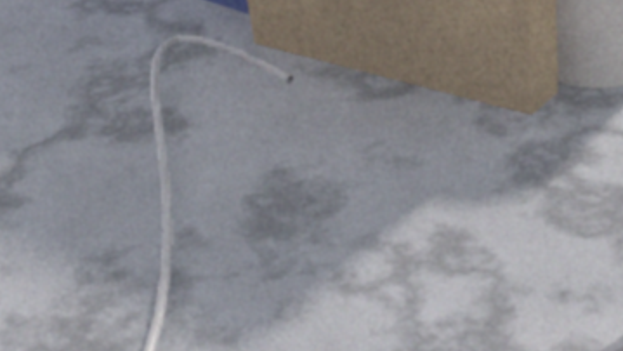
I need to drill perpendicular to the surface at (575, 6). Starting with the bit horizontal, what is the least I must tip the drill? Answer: around 3°
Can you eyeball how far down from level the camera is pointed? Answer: around 32°
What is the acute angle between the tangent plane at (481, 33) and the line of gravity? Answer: around 0°
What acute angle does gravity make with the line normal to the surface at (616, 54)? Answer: around 85°
